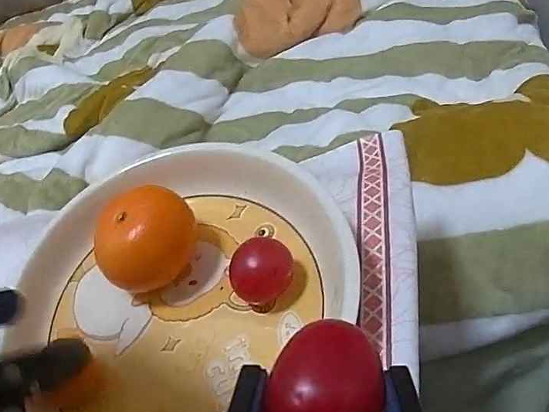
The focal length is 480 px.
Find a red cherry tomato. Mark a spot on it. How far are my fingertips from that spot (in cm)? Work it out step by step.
Where the fingertips would meet: pixel (324, 394), depth: about 12.9 cm
Red cherry tomato: pixel (325, 383), depth: about 10.7 cm
Forward = object depth - fingertip depth = 10.7 - 12.9 = -2.2 cm
Right of the fingertips: about 0.0 cm
Down from the fingertips: about -0.9 cm
Total distance = sqrt(forward^2 + right^2 + down^2) = sqrt((-2.2)^2 + 0.0^2 + (-0.9)^2) = 2.4 cm
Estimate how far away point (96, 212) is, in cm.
27.4
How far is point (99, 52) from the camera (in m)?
0.833
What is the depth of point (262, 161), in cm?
26.0
